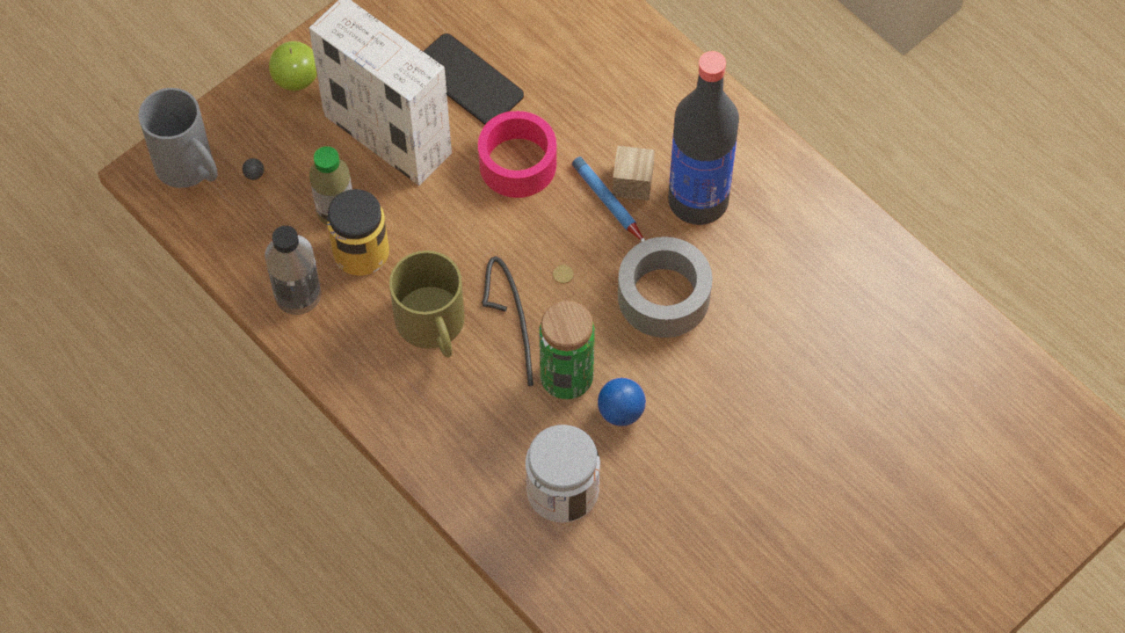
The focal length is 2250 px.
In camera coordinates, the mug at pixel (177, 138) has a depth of 2.71 m.
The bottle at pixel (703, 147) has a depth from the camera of 2.62 m.
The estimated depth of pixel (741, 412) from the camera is 2.66 m.
